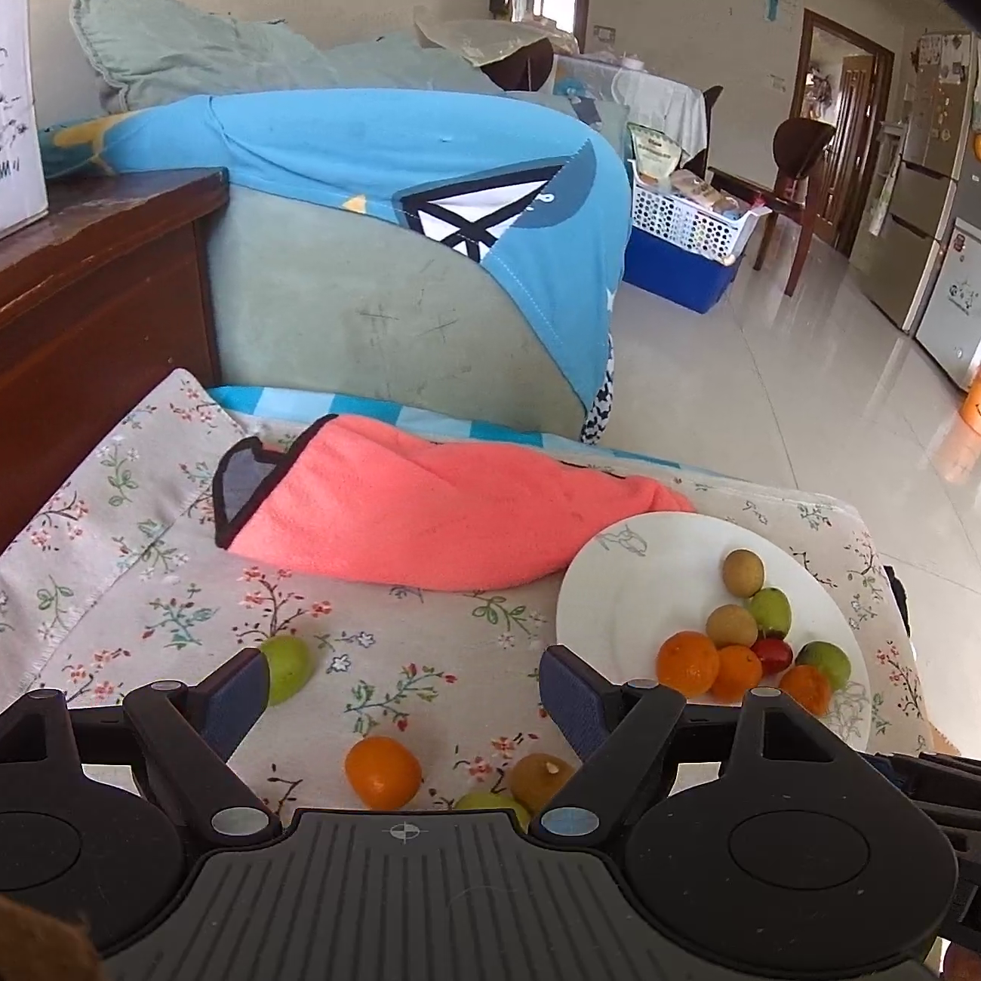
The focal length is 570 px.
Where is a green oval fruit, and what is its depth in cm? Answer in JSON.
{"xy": [290, 665], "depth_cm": 24.5}
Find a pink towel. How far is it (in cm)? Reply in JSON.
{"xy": [361, 502], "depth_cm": 31.9}
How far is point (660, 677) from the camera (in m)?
0.251
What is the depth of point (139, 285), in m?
0.334
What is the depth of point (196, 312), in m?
0.412
